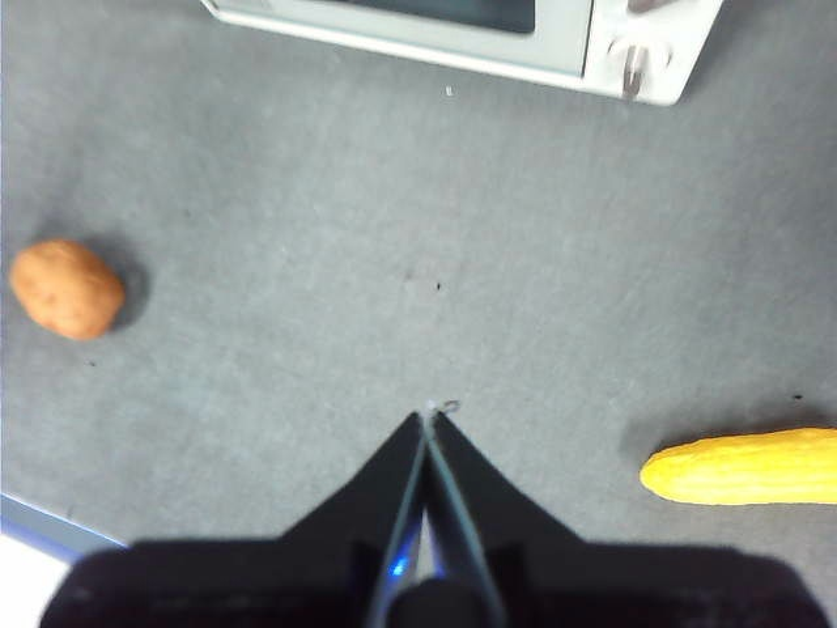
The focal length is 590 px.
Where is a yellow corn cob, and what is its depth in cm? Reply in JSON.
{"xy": [746, 466], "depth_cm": 34.6}
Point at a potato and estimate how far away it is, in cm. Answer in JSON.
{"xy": [66, 289], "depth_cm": 42.4}
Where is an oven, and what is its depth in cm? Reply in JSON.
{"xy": [523, 32], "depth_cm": 37.9}
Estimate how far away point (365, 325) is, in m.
0.439
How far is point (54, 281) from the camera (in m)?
0.424
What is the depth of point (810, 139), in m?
0.409
